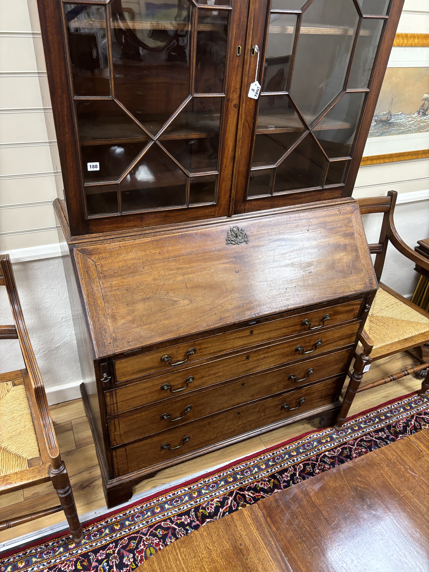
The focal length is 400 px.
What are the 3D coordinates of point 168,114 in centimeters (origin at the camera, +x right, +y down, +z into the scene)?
(-15, -55, 128)

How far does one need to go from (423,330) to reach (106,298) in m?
1.65

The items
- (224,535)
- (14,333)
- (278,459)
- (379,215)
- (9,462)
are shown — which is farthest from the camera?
(379,215)

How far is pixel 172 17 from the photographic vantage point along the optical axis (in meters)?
1.14

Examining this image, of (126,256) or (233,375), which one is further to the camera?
(233,375)

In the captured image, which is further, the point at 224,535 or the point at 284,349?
the point at 284,349

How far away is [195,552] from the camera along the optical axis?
106 cm

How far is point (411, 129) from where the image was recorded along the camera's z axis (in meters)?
2.24

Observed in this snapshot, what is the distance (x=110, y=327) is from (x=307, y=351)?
0.91m

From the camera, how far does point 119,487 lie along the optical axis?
1.68 meters

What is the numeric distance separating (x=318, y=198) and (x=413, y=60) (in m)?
1.01

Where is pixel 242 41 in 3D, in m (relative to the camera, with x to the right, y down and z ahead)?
(0.09, -0.75, 1.22)

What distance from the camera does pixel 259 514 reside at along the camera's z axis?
1.17 meters

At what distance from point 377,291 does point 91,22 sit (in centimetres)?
157

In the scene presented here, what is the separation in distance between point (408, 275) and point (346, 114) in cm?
171

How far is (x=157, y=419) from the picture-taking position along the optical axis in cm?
160

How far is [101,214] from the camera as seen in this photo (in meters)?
1.33

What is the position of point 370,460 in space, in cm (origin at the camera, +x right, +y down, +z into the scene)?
(53, 60, 136)

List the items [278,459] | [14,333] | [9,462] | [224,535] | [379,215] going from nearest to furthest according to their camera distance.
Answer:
[224,535]
[9,462]
[14,333]
[278,459]
[379,215]

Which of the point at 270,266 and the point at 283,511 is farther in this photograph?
the point at 270,266

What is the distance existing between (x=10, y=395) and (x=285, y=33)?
1.66 metres

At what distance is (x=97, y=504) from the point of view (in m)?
1.77

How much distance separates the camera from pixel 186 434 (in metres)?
1.75
